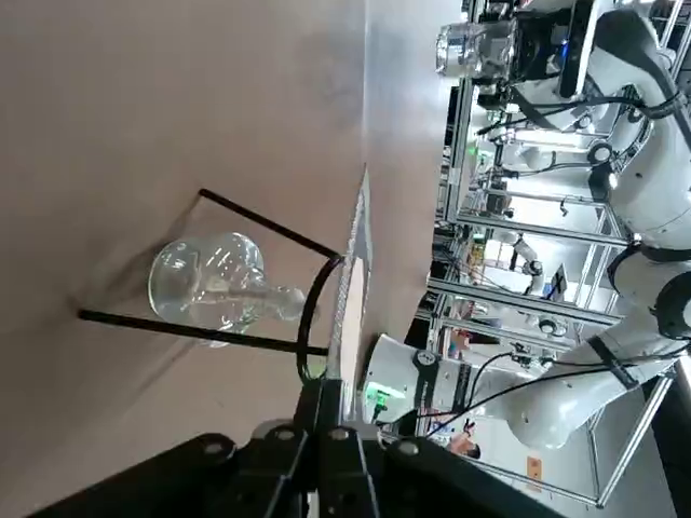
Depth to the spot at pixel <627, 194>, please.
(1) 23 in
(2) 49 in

(1) 23 in

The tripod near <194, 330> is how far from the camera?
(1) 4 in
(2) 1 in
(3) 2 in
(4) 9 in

(4) 9 in

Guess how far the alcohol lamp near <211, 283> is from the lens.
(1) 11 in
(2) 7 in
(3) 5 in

(1) 11 in

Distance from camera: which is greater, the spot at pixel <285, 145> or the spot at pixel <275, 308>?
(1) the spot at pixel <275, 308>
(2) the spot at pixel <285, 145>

(2) the spot at pixel <285, 145>

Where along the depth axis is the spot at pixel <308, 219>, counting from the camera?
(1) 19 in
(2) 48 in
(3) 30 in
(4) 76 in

(1) 19 in

